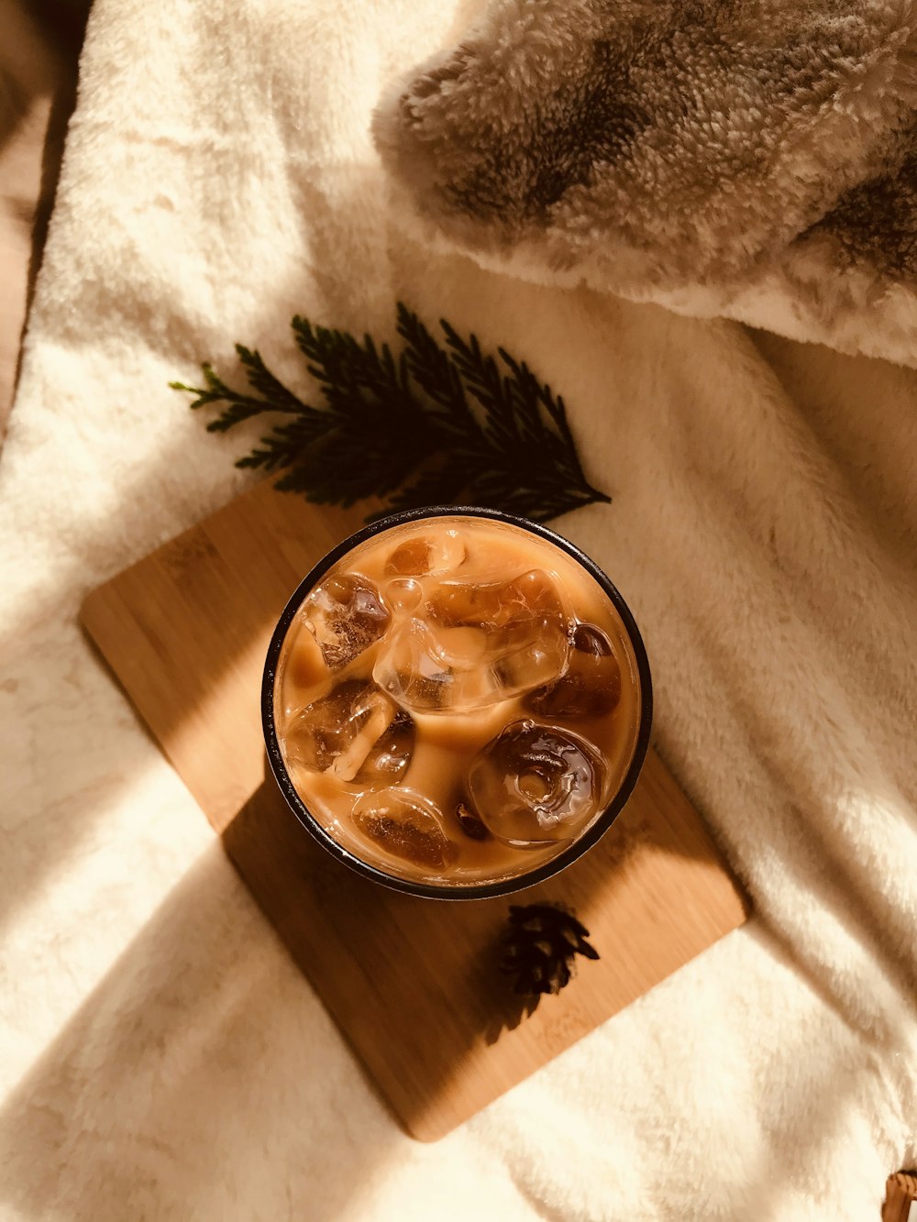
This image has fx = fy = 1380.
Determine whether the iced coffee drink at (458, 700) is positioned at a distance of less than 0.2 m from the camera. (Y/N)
N
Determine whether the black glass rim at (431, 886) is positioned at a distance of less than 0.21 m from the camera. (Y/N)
N
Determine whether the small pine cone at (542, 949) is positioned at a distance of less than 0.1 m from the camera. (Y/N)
N
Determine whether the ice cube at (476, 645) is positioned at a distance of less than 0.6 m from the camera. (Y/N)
Y
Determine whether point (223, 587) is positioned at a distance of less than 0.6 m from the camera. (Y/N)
Y
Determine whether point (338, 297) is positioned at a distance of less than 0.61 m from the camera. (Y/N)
Y
